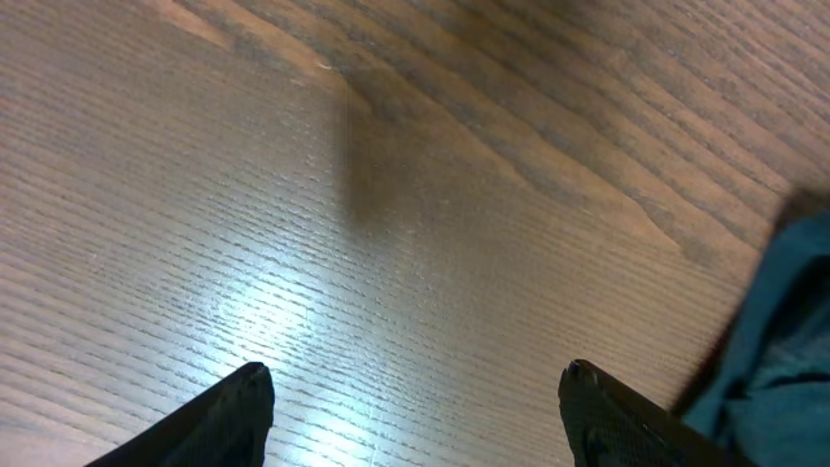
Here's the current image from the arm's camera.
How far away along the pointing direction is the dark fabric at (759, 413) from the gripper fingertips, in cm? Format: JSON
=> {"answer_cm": 9.0}
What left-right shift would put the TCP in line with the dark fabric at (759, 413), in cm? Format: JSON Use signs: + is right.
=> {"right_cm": 18.5}
